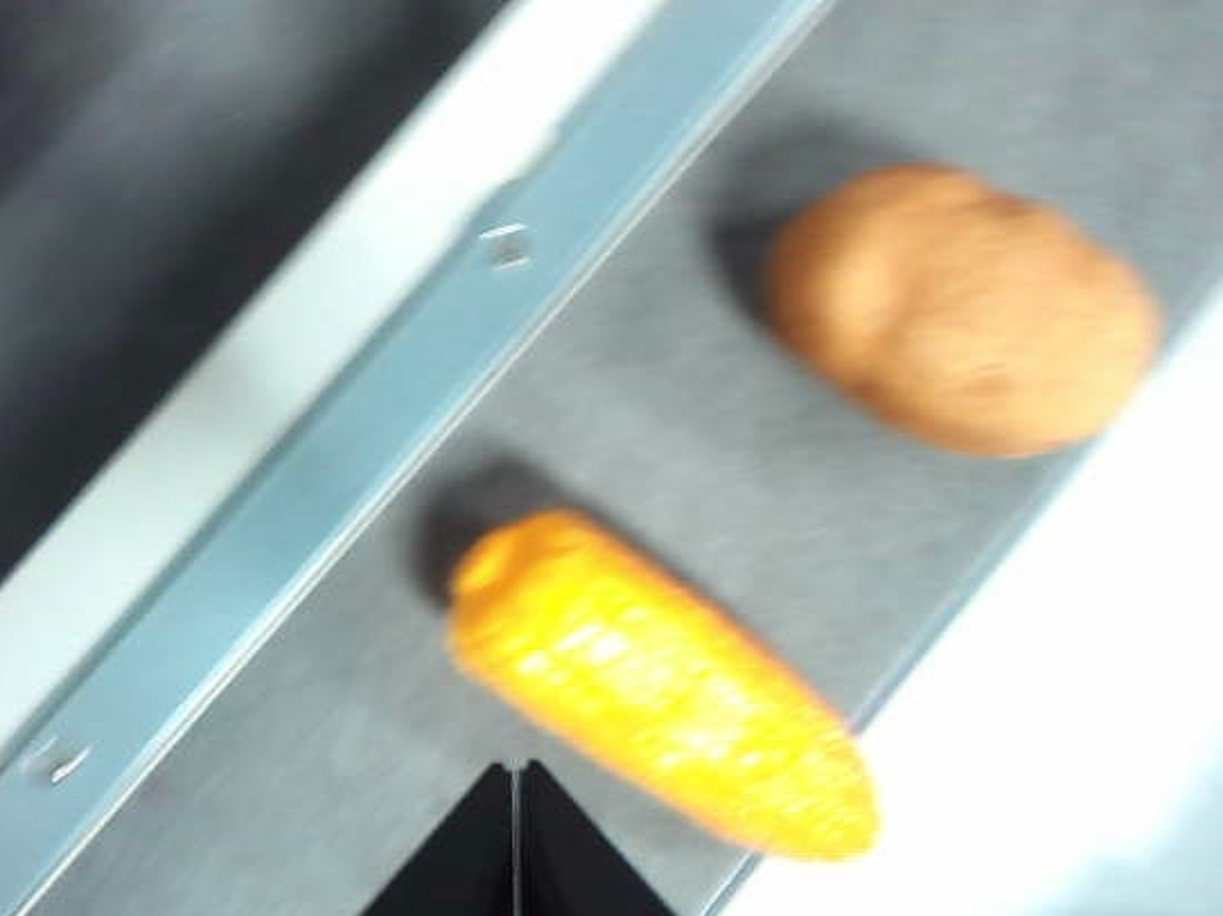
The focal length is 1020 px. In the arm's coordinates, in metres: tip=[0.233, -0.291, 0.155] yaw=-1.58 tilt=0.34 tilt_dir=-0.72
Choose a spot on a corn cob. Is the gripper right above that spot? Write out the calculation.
Corn cob: at (660, 687)
Spot straight below the gripper: (400, 605)
Error right in the picture ≈ 0.052 m
Error up in the picture ≈ -0.014 m
Picture right, in the arm's axes = (cos(yaw), sin(yaw)) = (cos(-1.58), sin(-1.58)) = (-0.009, -1.000)
Picture up, in the arm's axes = (-sin(yaw), cos(yaw)) = (1.000, -0.009)
Move = error right × picture right + error up × picture up = 0.052 × (-0.009, -1.000) + (-0.014) × (1.000, -0.009) = (-0.014, -0.052) m
Goal = tip + move = (0.233, -0.291) + (-0.014, -0.052) = (0.219, -0.343) m
Distance to move = √((-0.014)² + (-0.052)²) = 0.054 m
Lined up (within 0.02 m)? 0.054 ≥ 0.02, so no
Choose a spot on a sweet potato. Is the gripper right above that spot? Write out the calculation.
Sweet potato: at (962, 307)
Spot straight below the gripper: (400, 605)
Error right in the picture ≈ 0.113 m
Error up in the picture ≈ 0.068 m
Picture right, in the arm's axes = (cos(yaw), sin(yaw)) = (cos(-1.58), sin(-1.58)) = (-0.009, -1.000)
Picture up, in the arm's axes = (-sin(yaw), cos(yaw)) = (1.000, -0.009)
Move = error right × picture right + error up × picture up = 0.113 × (-0.009, -1.000) + 0.068 × (1.000, -0.009) = (0.067, -0.114) m
Goal = tip + move = (0.233, -0.291) + (0.067, -0.114) = (0.300, -0.405) m
Distance to move = √(0.067² + (-0.114)²) = 0.132 m
Lined up (within 0.02 m)? 0.132 ≥ 0.02, so no
